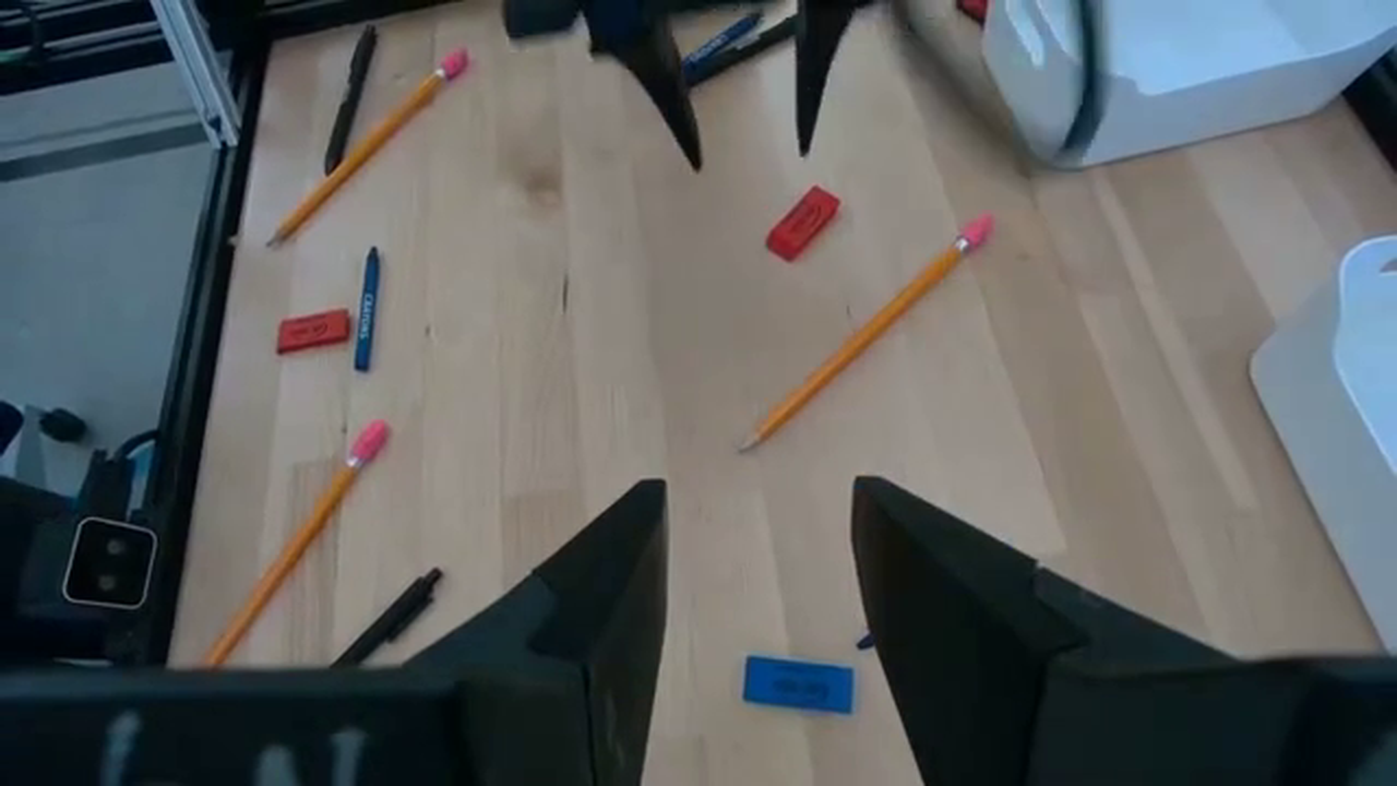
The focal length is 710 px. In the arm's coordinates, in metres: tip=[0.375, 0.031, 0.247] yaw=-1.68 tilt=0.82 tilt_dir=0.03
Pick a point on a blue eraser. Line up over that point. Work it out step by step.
Blue eraser: at (797, 682)
Spot straight below the gripper: (800, 662)
Offset right in the picture ≈ -0.002 m
Offset up in the picture ≈ -0.008 m
Picture right, in the arm's axes = (cos(yaw), sin(yaw)) = (cos(-1.68), sin(-1.68)) = (-0.109, -0.994)
Picture up, in the arm's axes = (-sin(yaw), cos(yaw)) = (0.994, -0.109)
Move = offset right * picture right + offset up * picture up = -0.002 * (-0.109, -0.994) + (-0.008) * (0.994, -0.109) = (-0.008, 0.003) m
Target = tip + move = (0.375, 0.031) + (-0.008, 0.003) = (0.367, 0.034) m
Length of the move = sqrt((-0.008)^2 + 0.003^2) = 0.009 m
Already lined up (within 0.02 m)? 0.009 < 0.02, so yes
